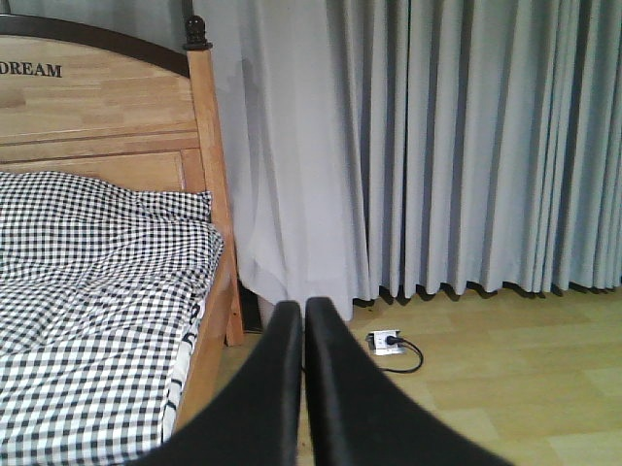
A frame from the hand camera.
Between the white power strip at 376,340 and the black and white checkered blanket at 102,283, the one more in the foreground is the black and white checkered blanket.
